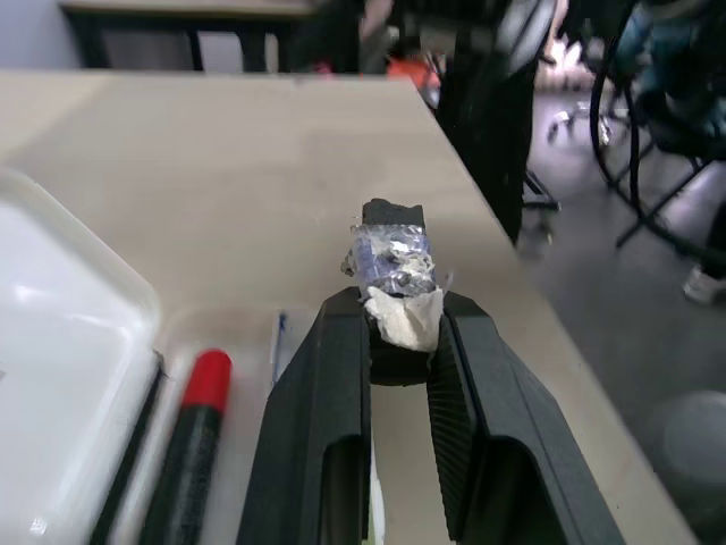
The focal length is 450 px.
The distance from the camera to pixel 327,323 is 7.7 cm.
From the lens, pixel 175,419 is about 18.2 cm away.
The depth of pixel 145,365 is 20.3 cm.
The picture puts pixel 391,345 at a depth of 8.0 cm.
